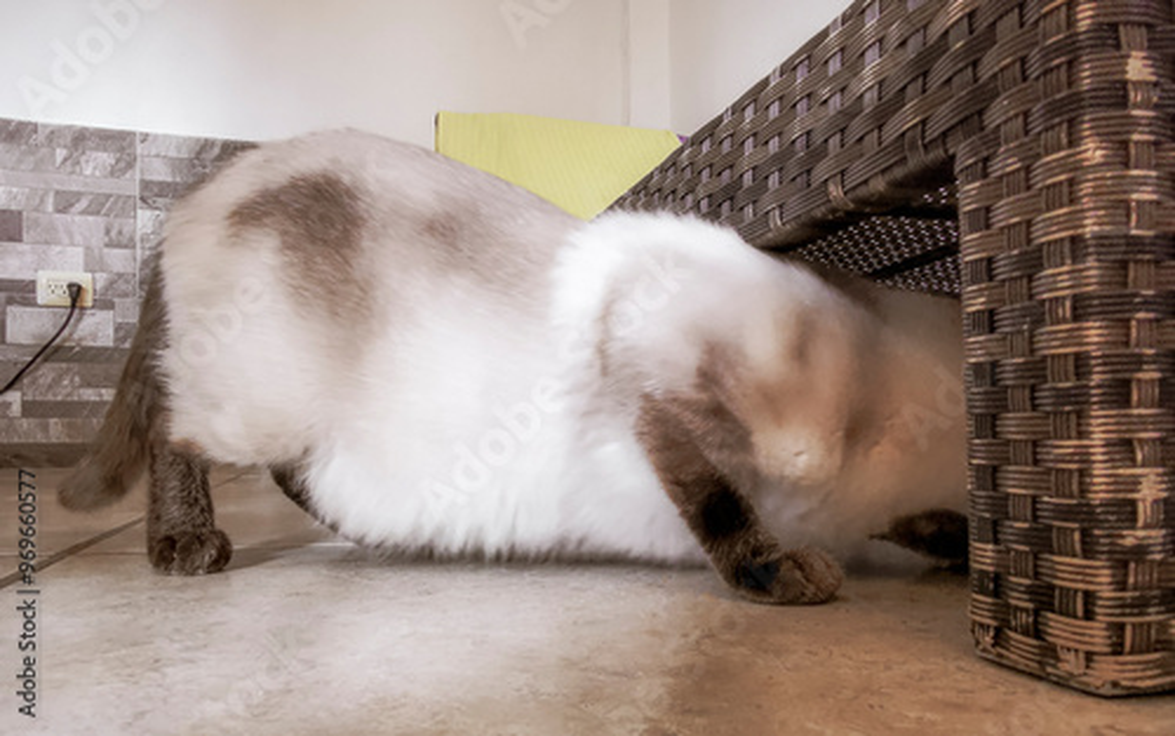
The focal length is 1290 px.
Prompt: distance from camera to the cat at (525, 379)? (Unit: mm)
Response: 647 millimeters.

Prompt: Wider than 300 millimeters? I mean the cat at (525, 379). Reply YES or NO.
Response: NO.

